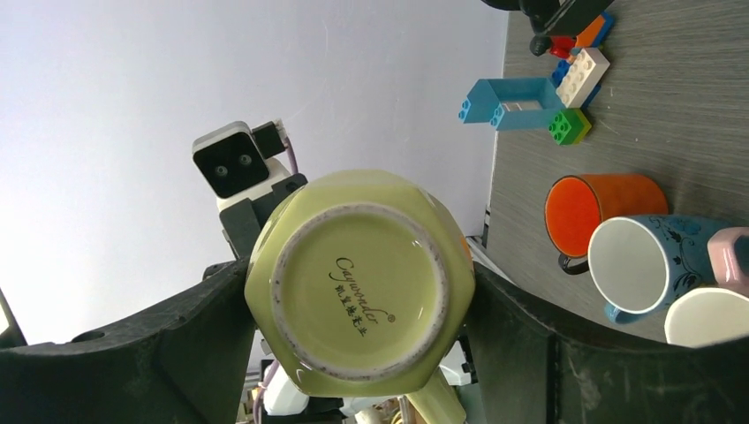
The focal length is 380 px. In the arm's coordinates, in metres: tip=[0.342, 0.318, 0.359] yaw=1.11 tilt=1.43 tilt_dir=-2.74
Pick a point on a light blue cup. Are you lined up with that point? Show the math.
Light blue cup: pixel (648, 260)
Going straight down, the gripper lands: right of the picture
Error right in the picture ~ -0.116 m
Error up in the picture ~ -0.049 m
Picture right, in the arm's axes = (cos(yaw), sin(yaw)) = (cos(1.11), sin(1.11)) = (0.445, 0.896)
Picture up, in the arm's axes = (-sin(yaw), cos(yaw)) = (-0.896, 0.445)
Move = error right * picture right + error up * picture up = -0.116 * (0.445, 0.896) + (-0.049) * (-0.896, 0.445) = (-0.008, -0.126) m
Target = tip + move = (0.342, 0.318) + (-0.008, -0.126) = (0.334, 0.192) m
Length of the move = sqrt((-0.008)**2 + (-0.126)**2) = 0.126 m
Lined up (within 0.02 m)? 0.126 >= 0.02, so no
